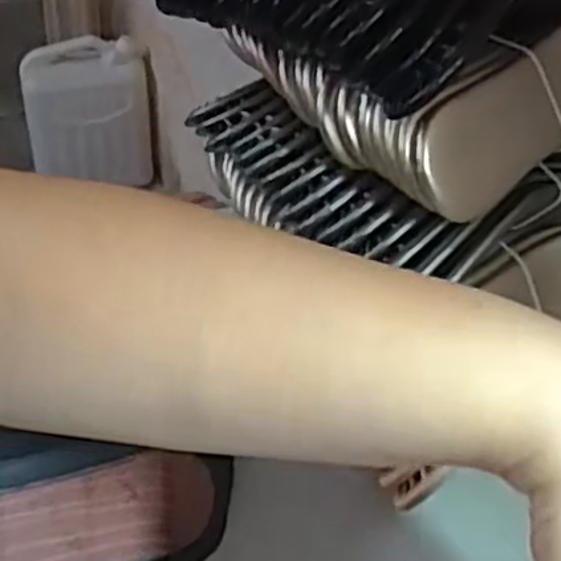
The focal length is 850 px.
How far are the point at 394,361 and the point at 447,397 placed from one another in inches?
0.65

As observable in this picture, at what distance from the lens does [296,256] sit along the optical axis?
0.273 meters

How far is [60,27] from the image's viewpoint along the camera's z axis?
2.183 metres

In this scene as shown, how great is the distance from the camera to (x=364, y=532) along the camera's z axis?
516 mm

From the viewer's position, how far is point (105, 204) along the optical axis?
0.933ft

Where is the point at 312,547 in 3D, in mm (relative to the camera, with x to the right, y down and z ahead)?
(18, 147, 517)

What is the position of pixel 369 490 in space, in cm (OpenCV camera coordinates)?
(5.1, 11.6, 51.5)

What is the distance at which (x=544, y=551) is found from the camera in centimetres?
22.6

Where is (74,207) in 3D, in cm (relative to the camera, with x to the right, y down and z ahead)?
(-6.9, -2.5, 28.2)

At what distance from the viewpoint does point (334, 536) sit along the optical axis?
516mm

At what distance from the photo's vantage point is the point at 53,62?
5.895 ft

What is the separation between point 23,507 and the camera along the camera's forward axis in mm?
437

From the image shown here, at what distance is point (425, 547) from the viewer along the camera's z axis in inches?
20.26

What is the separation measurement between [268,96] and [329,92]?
0.102 meters

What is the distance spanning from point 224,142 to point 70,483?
0.202m

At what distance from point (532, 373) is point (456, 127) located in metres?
0.213
